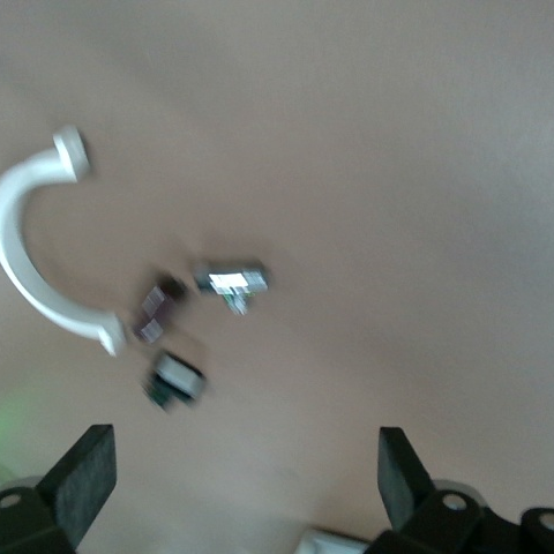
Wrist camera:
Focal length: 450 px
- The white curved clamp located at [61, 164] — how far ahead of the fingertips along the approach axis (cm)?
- Estimated 18.7 centimeters.
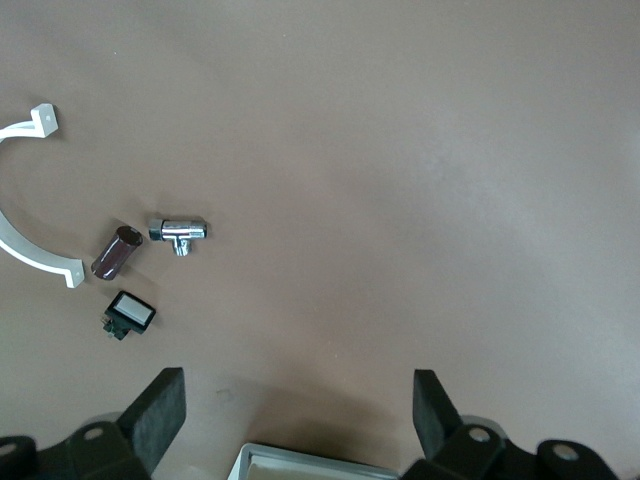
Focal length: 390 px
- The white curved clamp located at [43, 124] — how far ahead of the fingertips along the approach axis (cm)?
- Estimated 20.7 centimeters.
